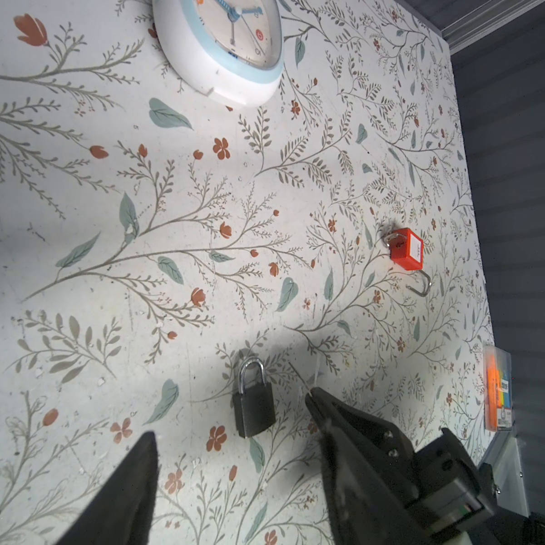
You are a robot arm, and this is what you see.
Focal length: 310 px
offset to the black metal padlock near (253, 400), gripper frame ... right 12 millimeters, then down 90 millimeters, then forward 99 millimeters
